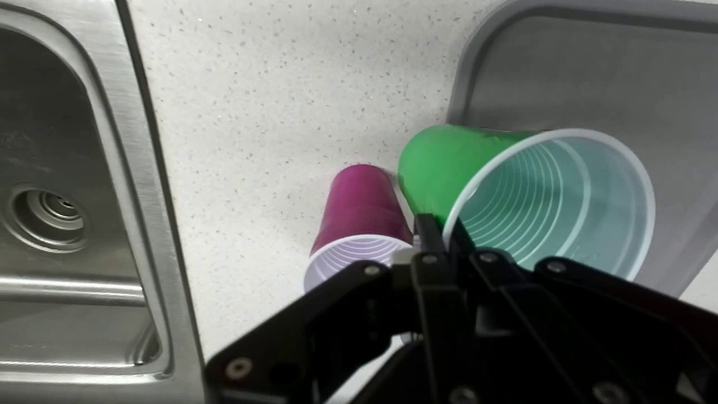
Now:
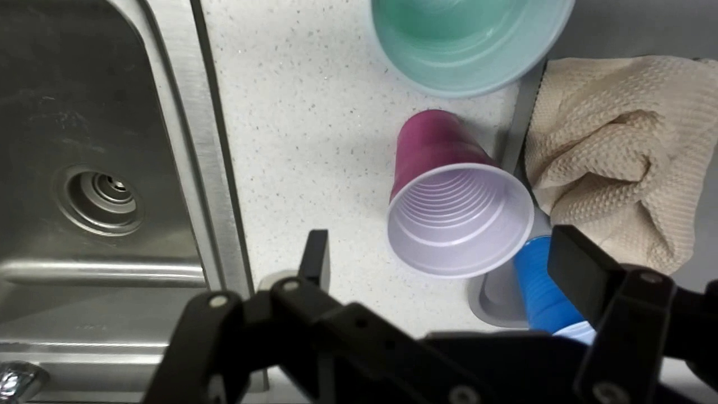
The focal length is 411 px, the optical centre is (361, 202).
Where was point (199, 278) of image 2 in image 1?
[145, 298]
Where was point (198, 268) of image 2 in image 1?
[144, 290]
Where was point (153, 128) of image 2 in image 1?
[97, 163]
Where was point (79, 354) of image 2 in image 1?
[17, 372]
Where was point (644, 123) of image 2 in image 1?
hidden
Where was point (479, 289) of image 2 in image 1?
hidden
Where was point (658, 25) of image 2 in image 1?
[562, 106]
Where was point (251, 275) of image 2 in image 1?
[192, 304]
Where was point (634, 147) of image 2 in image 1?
hidden
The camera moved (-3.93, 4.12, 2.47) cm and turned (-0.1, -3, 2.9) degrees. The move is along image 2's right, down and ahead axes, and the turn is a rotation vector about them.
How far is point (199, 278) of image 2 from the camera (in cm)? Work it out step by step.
Same point in image 1: (145, 298)
Lens distortion: small
Corrected for the turn = (145, 298) rotated by (0.1, 3, -2.9) degrees = (177, 305)
Parallax in y = 305 - 278 = 27 px
Pixels from centre = 305 - 202 = 103 px
Depth = (focal length × move down - pixels from centre × move ahead) / parallax = (411 × 4.12 - 103 × 2.47) / 27 = (1693.32 - 254.41) / 27 = 1438.91 / 27 = 53.3 cm
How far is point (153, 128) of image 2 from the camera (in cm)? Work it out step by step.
Same point in image 1: (97, 163)
Lens distortion: small
Corrected for the turn = (97, 163) rotated by (0.1, 3, -2.9) degrees = (125, 176)
Parallax in y = 176 - 128 = 48 px
Pixels from centre = 176 - 202 = -26 px
Depth = (focal length × move down - pixels from centre × move ahead) / parallax = (411 × 4.12 - (-26) × 2.47) / 48 = (1693.32 - (-64.22)) / 48 = 1757.54 / 48 = 36.6 cm
